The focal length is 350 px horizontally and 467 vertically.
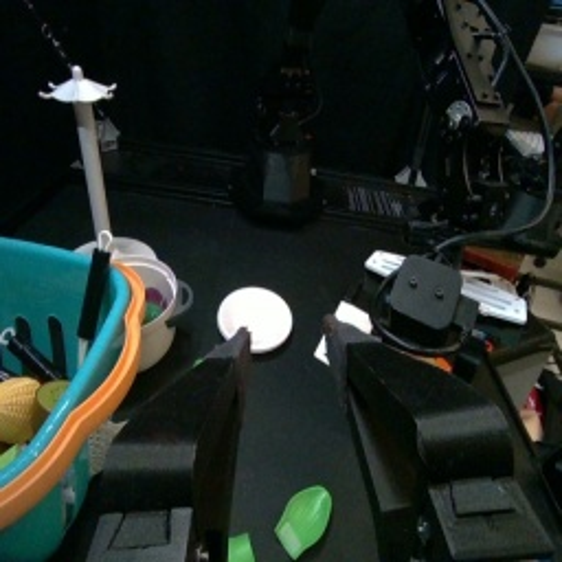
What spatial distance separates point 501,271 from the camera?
58.7cm

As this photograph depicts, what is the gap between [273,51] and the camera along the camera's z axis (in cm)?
84.1

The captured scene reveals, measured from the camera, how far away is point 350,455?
373 millimetres

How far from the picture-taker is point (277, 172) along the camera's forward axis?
0.65m

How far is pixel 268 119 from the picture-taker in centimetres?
64.0

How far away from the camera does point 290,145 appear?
0.65 metres

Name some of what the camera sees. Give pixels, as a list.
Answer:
- white disc (255,319)
- teal basket (77,407)

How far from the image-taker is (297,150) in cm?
64.7
